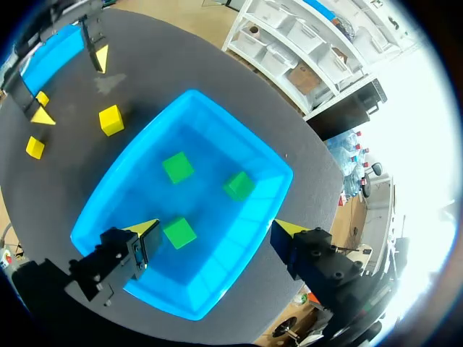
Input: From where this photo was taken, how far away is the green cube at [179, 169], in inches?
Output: 6.8 inches
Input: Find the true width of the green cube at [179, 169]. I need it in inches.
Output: 1.1 inches
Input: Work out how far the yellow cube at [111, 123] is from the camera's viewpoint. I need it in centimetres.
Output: 16.2 centimetres
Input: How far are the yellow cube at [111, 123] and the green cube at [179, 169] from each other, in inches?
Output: 4.7 inches
